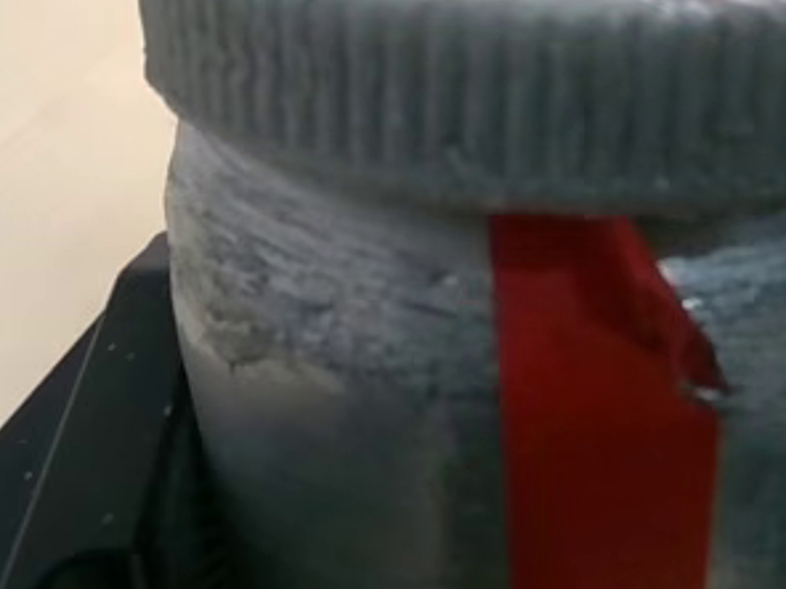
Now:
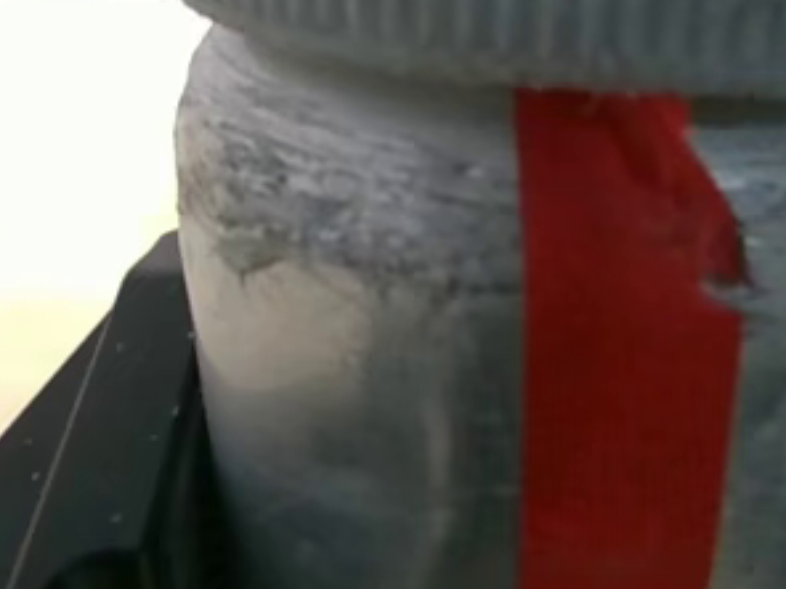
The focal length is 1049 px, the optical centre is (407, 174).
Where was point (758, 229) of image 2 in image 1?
moved
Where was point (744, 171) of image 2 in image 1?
moved
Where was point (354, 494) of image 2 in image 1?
moved
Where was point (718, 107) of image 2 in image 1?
on the gripper
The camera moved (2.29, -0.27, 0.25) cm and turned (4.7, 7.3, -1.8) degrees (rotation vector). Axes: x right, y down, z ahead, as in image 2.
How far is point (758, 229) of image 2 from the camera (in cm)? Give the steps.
In image 1: it moved, so can't triangulate
Estimated depth ≈ 5.5 cm
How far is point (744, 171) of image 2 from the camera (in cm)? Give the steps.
In image 1: it moved, so can't triangulate
Estimated depth ≈ 5.5 cm
